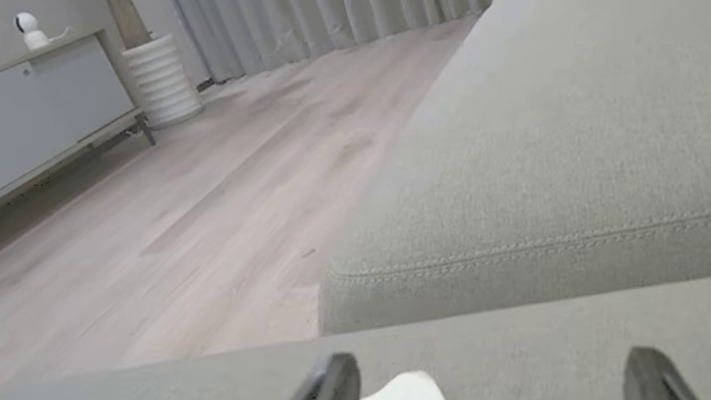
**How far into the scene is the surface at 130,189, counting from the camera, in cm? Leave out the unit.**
252.5

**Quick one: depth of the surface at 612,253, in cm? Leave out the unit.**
41.6

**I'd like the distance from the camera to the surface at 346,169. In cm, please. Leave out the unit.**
188.6

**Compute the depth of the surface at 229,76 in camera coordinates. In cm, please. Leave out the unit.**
414.4

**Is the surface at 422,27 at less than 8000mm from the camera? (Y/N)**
Y

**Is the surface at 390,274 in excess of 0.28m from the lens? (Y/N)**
Y

